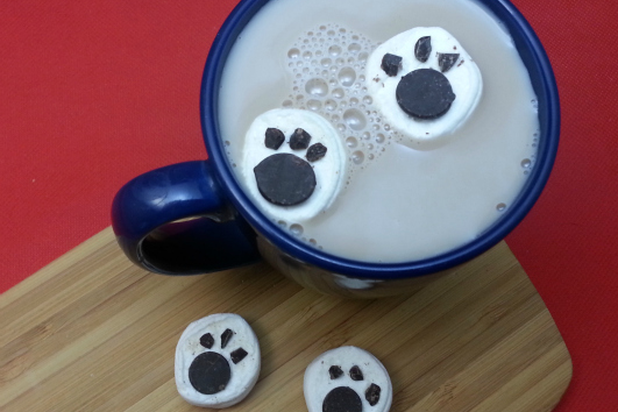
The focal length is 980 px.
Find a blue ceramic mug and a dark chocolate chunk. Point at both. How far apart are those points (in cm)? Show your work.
Blue ceramic mug: pixel (231, 219), depth ≈ 27.5 cm
Dark chocolate chunk: pixel (285, 179), depth ≈ 25.9 cm
Difference across the image ≈ 2.0 cm
Depth difference = 27.5 − 25.9 = 1.6 cm
Straight-line distance = √(difference across the image² + depth difference²) = √(2.0² + 1.6²) = 2.6 cm
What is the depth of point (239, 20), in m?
0.268
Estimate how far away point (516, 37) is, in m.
0.274
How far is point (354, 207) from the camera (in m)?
0.267
